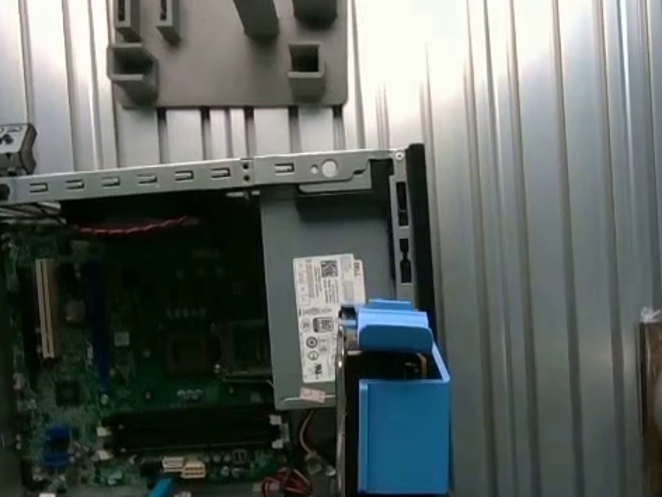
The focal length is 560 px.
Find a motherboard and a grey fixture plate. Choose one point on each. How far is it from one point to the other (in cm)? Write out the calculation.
Motherboard: pixel (139, 326), depth ~ 48.4 cm
Grey fixture plate: pixel (213, 66), depth ~ 49.0 cm
Offset in the image plane ~ 23.8 cm
Depth offset = 49.0 - 48.4 = 0.6 cm
Straight-line distance = sqrt(offset in the image plane**2 + depth offset**2) = sqrt(23.8**2 + 0.6**2) = 23.8 cm
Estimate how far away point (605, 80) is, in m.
0.496
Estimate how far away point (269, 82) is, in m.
0.490
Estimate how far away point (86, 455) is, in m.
0.488
